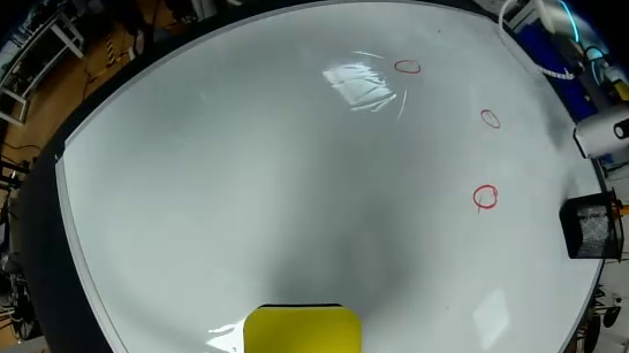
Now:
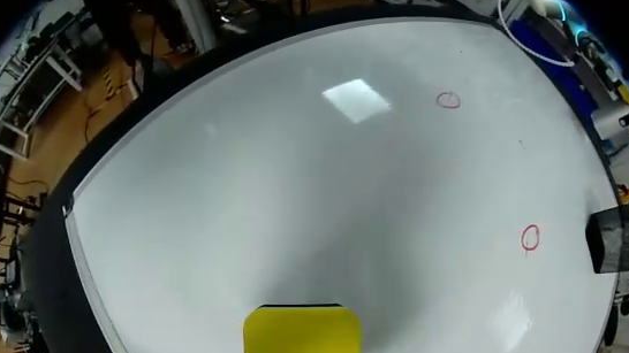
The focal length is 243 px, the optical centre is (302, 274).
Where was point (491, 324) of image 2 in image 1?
[430, 270]
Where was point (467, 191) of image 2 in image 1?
[409, 140]
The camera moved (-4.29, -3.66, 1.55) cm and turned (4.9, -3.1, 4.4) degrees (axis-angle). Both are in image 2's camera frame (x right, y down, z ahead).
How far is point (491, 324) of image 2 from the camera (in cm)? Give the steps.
Same point in image 1: (430, 270)
Lens distortion: too large to triangulate
Estimated depth ≈ 14.7 cm
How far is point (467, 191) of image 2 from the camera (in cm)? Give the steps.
Same point in image 1: (409, 140)
Lens distortion: too large to triangulate
Estimated depth ≈ 15.4 cm
